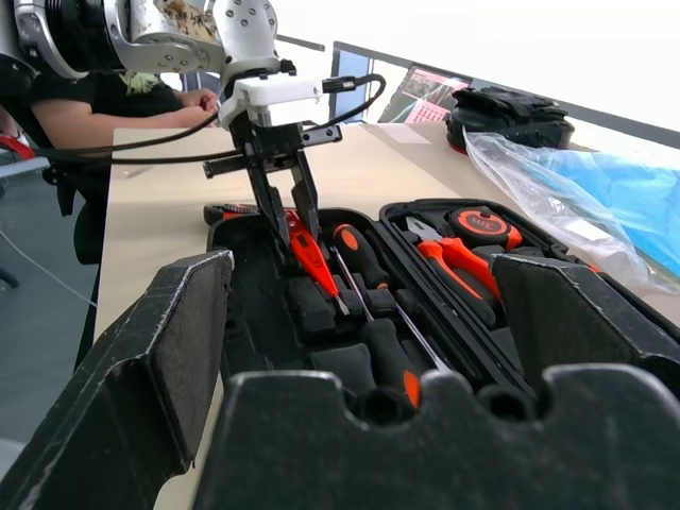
How far is the spot at pixel (323, 218) from where the picture was taken (cm)? Leave out the unit.
37.3
Tell me the distance between the camera and the spot at pixel (368, 380). (in cm) Leave out the unit.
22.1
Are the camera and the spot at pixel (587, 411) separated by more than 9 centimetres?
no
Where along the depth axis is the spot at pixel (39, 71), counting from the camera (cm)? Leave out the unit.
29.7
What is the depth value of the spot at pixel (211, 355) (cm)? Leave out the unit.
8.4
Which sits closer to the camera, the spot at pixel (559, 135) or the spot at pixel (403, 351), in this frame?
spot at pixel (403, 351)
